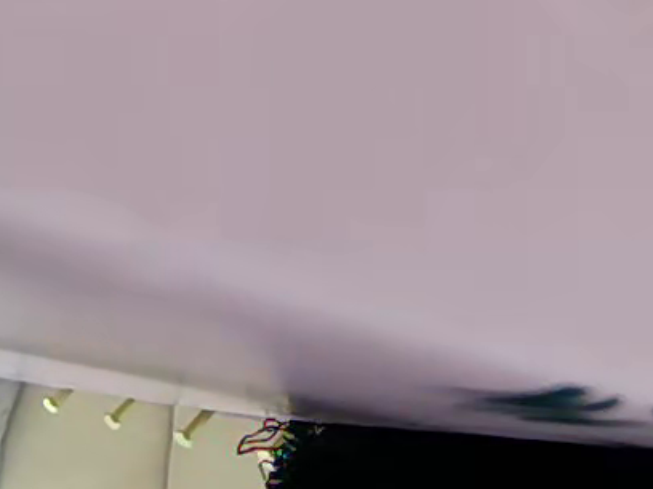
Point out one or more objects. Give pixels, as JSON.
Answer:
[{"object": "box", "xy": [184, 58]}]

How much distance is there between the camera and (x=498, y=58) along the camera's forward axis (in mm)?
63

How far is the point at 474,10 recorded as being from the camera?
0.062 meters

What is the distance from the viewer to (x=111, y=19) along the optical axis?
48mm

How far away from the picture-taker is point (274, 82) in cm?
5.3

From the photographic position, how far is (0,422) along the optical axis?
70.7 centimetres
